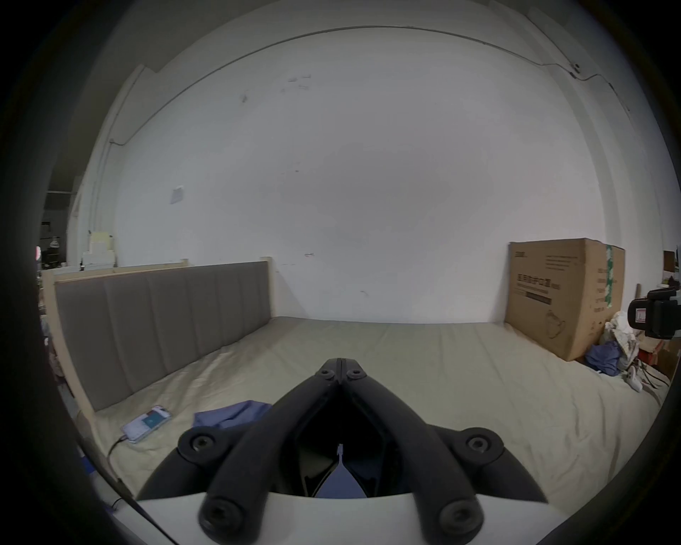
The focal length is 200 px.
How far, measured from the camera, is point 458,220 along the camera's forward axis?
102.1cm

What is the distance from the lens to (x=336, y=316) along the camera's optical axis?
3.970 feet

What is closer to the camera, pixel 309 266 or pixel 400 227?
pixel 400 227

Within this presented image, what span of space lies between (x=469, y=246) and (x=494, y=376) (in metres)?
0.776

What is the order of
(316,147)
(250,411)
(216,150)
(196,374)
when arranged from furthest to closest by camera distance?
(216,150)
(316,147)
(196,374)
(250,411)

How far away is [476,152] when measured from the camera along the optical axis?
3.084 ft

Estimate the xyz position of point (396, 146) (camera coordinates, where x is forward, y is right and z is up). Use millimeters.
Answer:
(1045, 337, 780)

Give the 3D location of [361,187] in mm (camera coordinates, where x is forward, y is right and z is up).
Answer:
(1113, 119, 506)

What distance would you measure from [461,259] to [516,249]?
0.372m

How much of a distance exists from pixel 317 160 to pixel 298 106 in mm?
533

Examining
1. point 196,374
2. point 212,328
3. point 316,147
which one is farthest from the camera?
point 316,147

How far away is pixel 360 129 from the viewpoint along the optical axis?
3.516 feet

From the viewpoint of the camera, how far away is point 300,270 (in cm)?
122.9

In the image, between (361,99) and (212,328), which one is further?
(361,99)

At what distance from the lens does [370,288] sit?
1158mm

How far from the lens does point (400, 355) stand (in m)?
0.724

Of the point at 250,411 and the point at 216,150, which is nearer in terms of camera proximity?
the point at 250,411

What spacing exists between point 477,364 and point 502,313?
69.5 centimetres

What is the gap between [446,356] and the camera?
680mm

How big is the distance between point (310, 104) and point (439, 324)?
1.712 meters

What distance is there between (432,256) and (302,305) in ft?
2.776

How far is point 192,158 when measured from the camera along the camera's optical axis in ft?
4.404

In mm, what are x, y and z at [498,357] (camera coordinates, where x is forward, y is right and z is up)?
(593, 624, -335)
